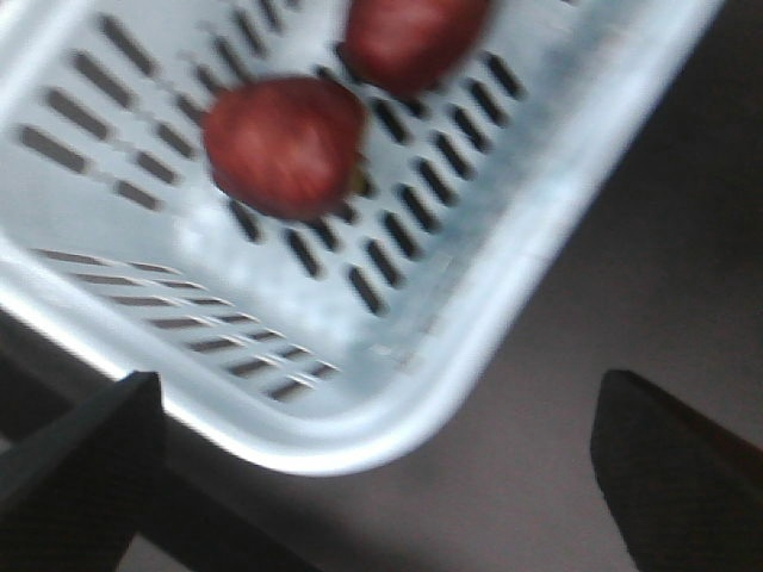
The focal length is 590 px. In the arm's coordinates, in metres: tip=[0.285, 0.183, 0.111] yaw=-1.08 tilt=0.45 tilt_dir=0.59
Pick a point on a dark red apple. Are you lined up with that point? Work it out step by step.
Dark red apple: pixel (281, 136)
Spot straight below the gripper: (389, 375)
Error right in the image ≈ -0.053 m
Error up in the image ≈ 0.102 m
Image right, in the arm's axes = (cos(yaw), sin(yaw)) = (cos(-1.08), sin(-1.08)) = (0.471, -0.882)
Image up, in the arm's axes = (-sin(yaw), cos(yaw)) = (0.882, 0.471)
Move = error right × image right + error up × image up = -0.053 × (0.471, -0.882) + 0.102 × (0.882, 0.471) = (0.065, 0.095) m
New position = tip + move = (0.285, 0.183) + (0.065, 0.095) = (0.350, 0.278) m
Length of the move = √(0.065² + 0.095²) = 0.115 m
Lined up (within 0.02 m)? 0.115 ≥ 0.02, so no
